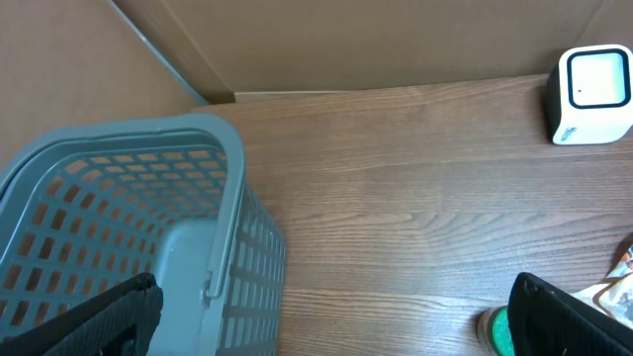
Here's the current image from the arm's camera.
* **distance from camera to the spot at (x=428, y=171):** 54 centimetres.
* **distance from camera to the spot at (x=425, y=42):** 53 centimetres.
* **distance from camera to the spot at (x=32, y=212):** 34 centimetres.
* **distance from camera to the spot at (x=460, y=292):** 45 centimetres.
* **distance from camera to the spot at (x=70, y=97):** 52 centimetres.
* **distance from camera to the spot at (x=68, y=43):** 51 centimetres.
